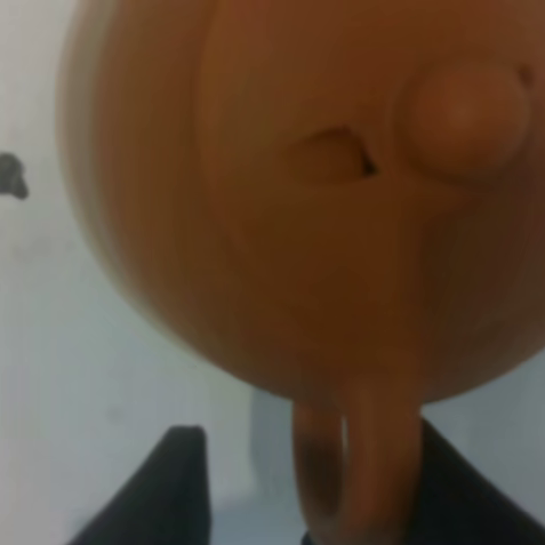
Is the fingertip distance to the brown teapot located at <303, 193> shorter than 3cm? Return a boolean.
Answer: false
